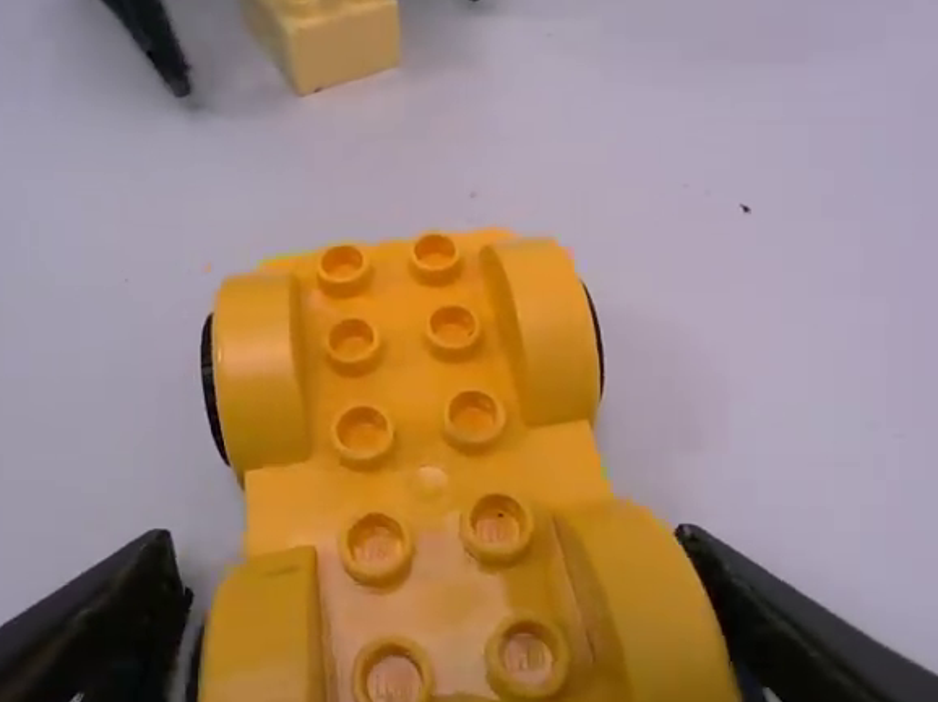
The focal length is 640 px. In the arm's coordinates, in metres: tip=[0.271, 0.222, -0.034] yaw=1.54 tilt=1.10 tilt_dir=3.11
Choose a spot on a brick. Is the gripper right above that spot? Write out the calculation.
Brick: at (325, 28)
Going straight down, the gripper lands at: (425, 564)
Error right in the picture ≈ -0.026 m
Error up in the picture ≈ 0.135 m
Picture right, in the arm's axes = (cos(yaw), sin(yaw)) = (cos(1.54), sin(1.54)) = (0.031, 1.000)
Picture up, in the arm's axes = (-sin(yaw), cos(yaw)) = (-1.000, 0.031)
Move = error right * picture right + error up * picture up = -0.026 * (0.031, 1.000) + 0.135 * (-1.000, 0.031) = (-0.136, -0.022) m
Target = tip + move = (0.271, 0.222) + (-0.136, -0.022) = (0.135, 0.200) m
Distance to move = sqrt((-0.136)^2 + (-0.022)^2) = 0.138 m
Lined up (within 0.02 m)? 0.138 >= 0.02, so no
